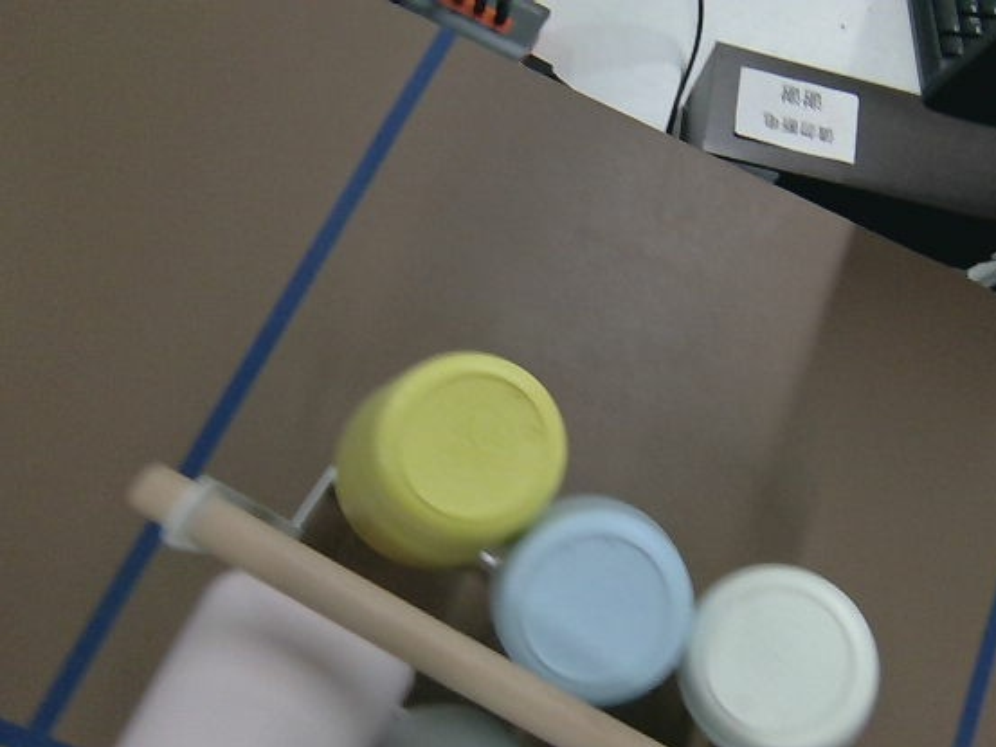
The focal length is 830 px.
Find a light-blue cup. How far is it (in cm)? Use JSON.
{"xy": [595, 585], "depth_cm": 24.4}
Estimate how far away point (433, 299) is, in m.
0.42
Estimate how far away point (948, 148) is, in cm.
53.7
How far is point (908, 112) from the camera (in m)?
0.54
